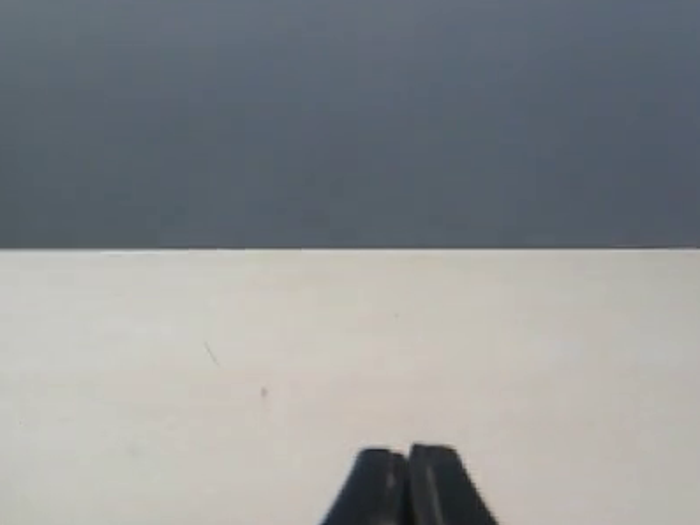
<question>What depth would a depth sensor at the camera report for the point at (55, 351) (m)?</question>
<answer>0.585 m</answer>
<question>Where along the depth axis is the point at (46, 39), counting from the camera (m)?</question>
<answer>0.819 m</answer>
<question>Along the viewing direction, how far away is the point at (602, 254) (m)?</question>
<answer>0.668 m</answer>
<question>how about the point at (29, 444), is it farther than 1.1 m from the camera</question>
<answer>nope</answer>
